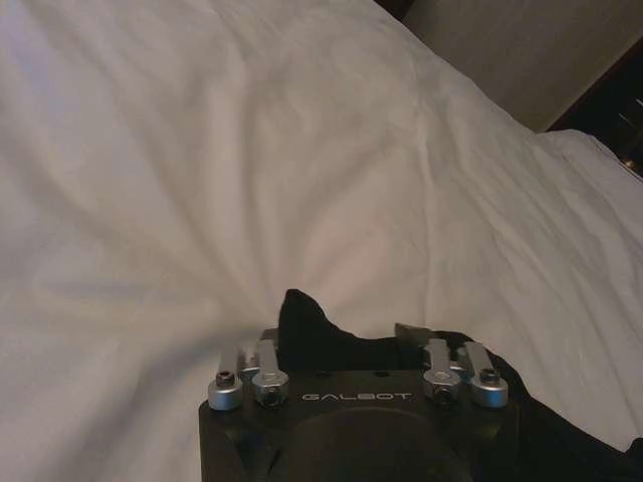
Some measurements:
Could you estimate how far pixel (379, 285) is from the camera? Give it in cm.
~25.2 centimeters
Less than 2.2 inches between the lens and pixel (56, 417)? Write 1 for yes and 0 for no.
0
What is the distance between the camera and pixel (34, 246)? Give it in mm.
~160 millimeters
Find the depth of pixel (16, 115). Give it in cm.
~19.5 centimeters
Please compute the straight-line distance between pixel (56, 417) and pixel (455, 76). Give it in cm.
~115.7 centimeters
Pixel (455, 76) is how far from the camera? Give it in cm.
~106.3 centimeters
